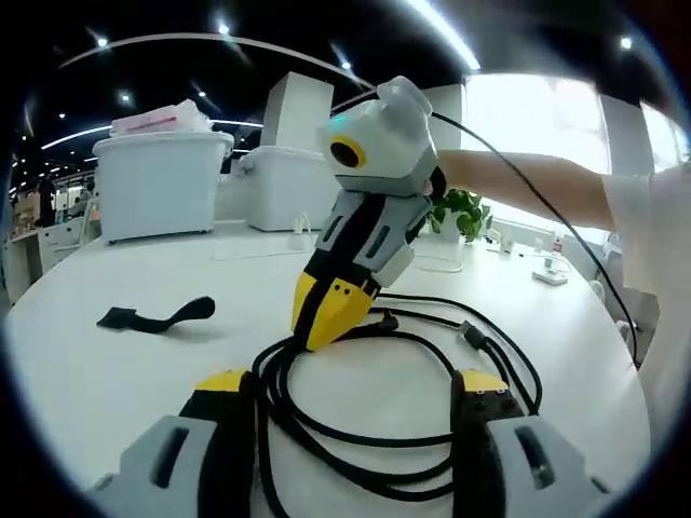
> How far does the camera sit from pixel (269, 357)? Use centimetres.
13.8 cm
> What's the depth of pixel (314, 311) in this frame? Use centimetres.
16.6 cm
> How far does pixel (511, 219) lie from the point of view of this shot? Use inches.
75.2 in
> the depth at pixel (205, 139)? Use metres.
0.423 m
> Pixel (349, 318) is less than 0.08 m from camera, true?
no
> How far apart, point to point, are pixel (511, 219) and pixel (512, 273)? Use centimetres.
197.8 cm
